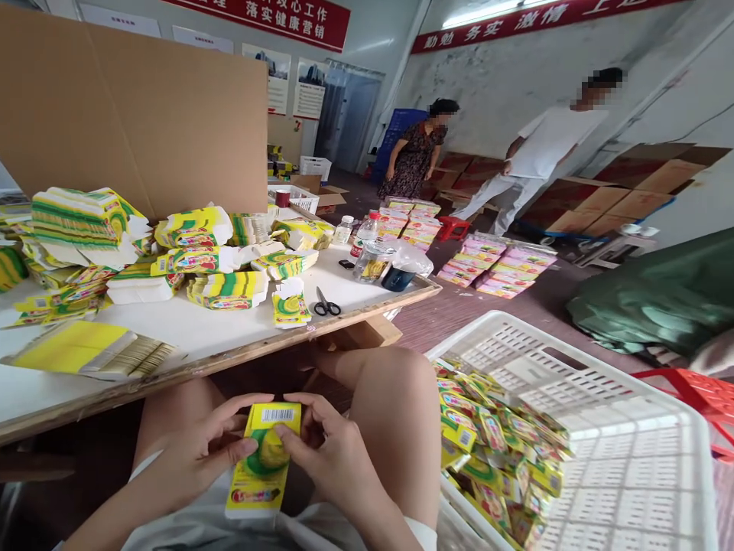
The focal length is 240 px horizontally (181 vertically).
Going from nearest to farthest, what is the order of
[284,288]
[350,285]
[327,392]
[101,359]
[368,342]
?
[101,359] → [284,288] → [368,342] → [350,285] → [327,392]

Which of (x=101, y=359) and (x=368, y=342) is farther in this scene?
(x=368, y=342)

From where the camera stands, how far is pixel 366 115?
5.220m

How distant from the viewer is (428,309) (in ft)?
5.849

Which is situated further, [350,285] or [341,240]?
[341,240]

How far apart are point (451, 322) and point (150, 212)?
1.736 metres

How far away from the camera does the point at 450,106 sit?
2.117m

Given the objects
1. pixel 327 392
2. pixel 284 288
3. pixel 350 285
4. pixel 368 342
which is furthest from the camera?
pixel 327 392

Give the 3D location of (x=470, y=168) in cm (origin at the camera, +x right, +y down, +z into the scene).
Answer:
(155.0, -226.8, 431.9)

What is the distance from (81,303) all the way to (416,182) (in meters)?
3.068

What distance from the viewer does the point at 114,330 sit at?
0.299 metres

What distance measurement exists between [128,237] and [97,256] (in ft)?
0.282

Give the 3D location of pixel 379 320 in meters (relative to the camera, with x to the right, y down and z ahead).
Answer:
(0.025, 0.150, 0.634)

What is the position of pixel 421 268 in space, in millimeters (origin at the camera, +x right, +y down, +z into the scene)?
(138, -27, 710)

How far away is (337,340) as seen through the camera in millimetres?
728

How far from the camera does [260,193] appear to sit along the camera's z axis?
0.694 metres

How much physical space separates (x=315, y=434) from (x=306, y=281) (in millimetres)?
468

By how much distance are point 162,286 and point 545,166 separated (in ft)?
10.771

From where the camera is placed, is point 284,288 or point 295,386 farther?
point 295,386

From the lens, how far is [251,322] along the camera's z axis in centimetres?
48.4

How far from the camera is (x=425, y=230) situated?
202.7cm

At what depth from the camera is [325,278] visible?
70.5cm

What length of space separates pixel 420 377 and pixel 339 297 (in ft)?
1.075
